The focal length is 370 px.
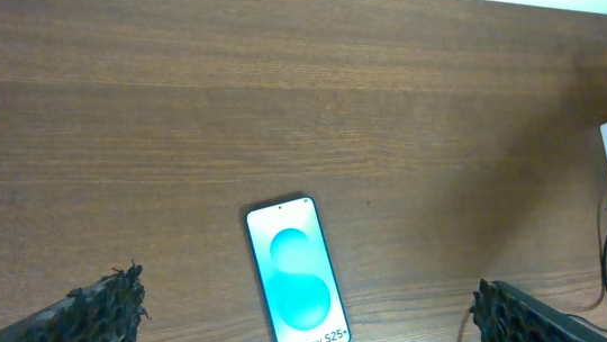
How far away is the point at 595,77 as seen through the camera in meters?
0.551

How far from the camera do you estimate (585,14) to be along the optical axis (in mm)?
574

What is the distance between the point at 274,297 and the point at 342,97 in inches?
9.36

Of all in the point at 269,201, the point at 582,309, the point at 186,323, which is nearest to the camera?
the point at 186,323

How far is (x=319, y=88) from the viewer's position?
16.98 inches

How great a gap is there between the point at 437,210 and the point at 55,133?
0.417m

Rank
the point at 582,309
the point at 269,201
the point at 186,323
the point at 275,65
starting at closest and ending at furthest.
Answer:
the point at 186,323 → the point at 269,201 → the point at 275,65 → the point at 582,309

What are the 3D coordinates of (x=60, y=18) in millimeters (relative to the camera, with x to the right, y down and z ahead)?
(-248, -156, 376)

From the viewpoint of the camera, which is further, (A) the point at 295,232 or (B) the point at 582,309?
(B) the point at 582,309

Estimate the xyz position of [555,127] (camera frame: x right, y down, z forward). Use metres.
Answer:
(0.365, -0.063, 0.511)

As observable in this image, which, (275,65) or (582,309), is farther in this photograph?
(582,309)

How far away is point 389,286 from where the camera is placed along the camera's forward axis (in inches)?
15.90

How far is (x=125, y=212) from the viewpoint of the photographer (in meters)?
0.356

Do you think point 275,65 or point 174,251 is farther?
point 275,65

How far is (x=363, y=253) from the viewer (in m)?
0.404

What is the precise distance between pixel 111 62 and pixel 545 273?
1.872 feet

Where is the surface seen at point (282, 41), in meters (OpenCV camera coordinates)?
(-0.024, -0.154, 0.431)

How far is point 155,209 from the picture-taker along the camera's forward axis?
1.190ft

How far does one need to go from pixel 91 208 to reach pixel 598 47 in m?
0.748

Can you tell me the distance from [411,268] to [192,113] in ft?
0.977

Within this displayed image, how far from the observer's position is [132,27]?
1.285ft

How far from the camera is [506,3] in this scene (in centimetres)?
53.5

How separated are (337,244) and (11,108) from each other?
34.6 centimetres
